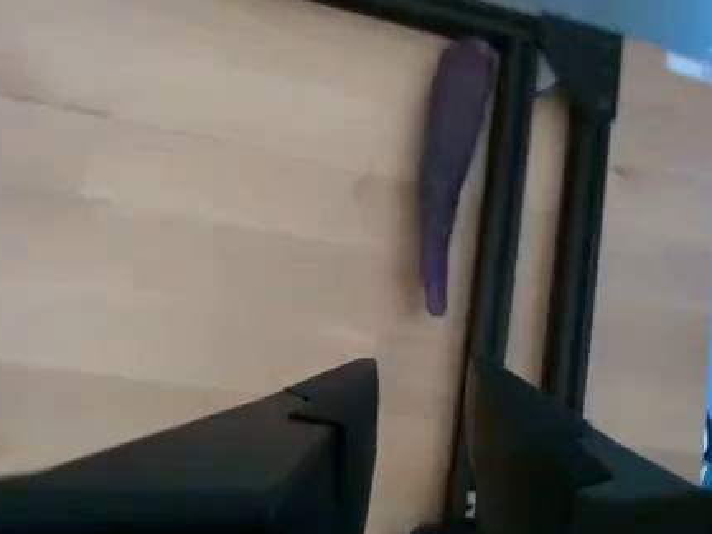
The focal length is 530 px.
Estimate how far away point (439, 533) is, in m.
0.291
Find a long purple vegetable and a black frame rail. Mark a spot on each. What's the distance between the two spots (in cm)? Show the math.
Long purple vegetable: at (452, 162), depth ≈ 31.0 cm
Black frame rail: at (513, 211), depth ≈ 32.6 cm
Offset across the image ≈ 4.8 cm
Depth offset = 32.6 − 31.0 = 1.6 cm
Distance = √(offset across the image² + depth offset²) = √(4.8² + 1.6²) = 5.1 cm
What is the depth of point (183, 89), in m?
0.303
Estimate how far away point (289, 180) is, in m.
0.309
